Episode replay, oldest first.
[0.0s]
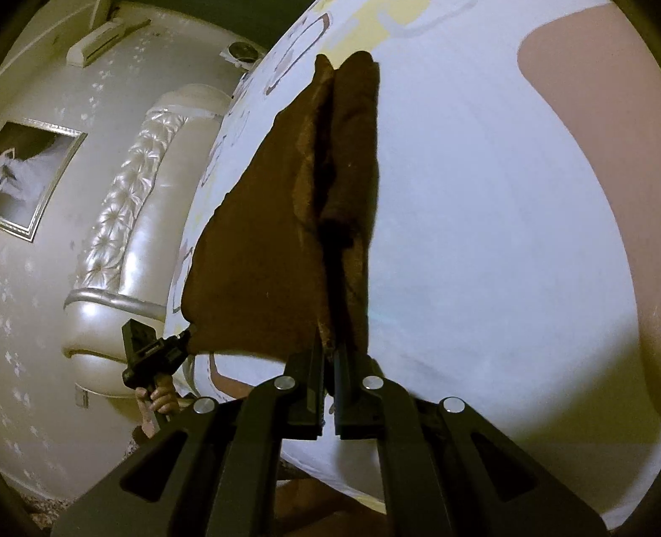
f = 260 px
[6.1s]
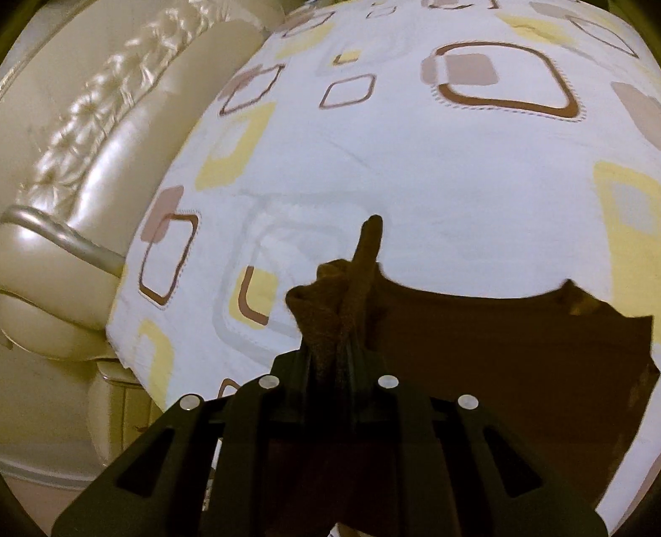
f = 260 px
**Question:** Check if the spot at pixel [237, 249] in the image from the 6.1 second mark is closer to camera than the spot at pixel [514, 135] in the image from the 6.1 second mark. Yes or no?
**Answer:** no

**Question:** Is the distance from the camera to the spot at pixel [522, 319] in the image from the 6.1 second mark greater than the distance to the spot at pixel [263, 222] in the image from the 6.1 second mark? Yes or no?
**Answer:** no

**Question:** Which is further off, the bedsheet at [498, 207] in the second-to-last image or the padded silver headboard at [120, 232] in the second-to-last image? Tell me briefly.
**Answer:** Farther: the padded silver headboard

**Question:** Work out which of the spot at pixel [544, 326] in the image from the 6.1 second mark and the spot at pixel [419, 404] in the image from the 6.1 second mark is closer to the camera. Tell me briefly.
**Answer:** That would be the spot at pixel [419, 404] in the image from the 6.1 second mark.

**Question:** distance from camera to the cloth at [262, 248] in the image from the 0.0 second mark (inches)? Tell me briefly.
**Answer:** That's 7.6 in.

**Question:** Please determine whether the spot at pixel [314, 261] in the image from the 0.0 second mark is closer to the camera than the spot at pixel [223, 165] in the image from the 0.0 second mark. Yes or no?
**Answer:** yes

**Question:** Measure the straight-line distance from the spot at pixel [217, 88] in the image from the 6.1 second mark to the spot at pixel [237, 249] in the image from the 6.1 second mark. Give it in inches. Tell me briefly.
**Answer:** Just about 32.5 in.

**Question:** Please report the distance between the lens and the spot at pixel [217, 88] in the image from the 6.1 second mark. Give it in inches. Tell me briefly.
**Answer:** About 29.4 in.

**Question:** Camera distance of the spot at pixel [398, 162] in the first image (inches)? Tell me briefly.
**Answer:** The spot at pixel [398, 162] in the first image sits about 4.8 in away.

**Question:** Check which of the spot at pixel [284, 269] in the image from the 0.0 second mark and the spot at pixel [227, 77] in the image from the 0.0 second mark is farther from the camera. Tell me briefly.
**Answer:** Looks like the spot at pixel [227, 77] in the image from the 0.0 second mark.

